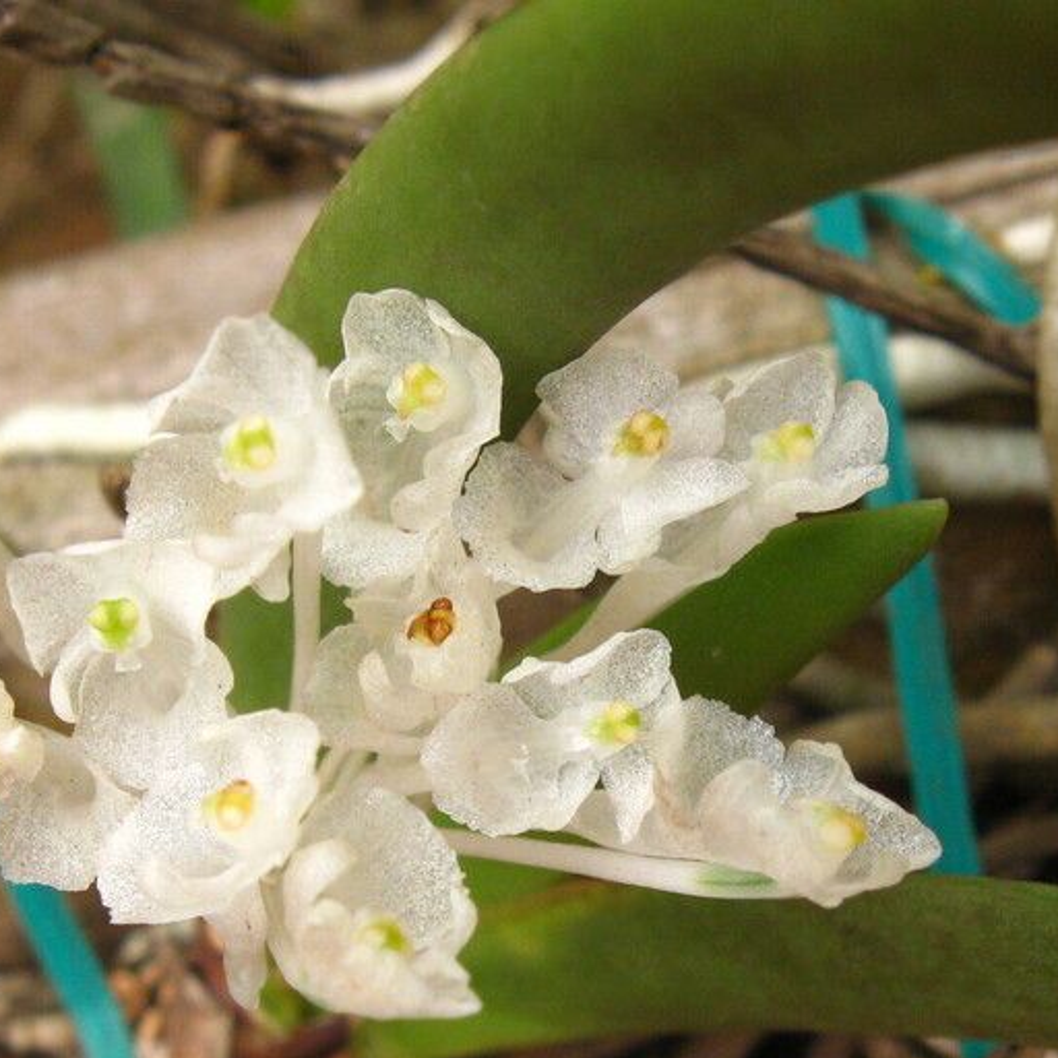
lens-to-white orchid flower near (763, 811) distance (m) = 0.123
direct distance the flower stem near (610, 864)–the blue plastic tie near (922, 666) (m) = 0.053
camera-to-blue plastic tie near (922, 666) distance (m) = 0.178
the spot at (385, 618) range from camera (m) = 0.129
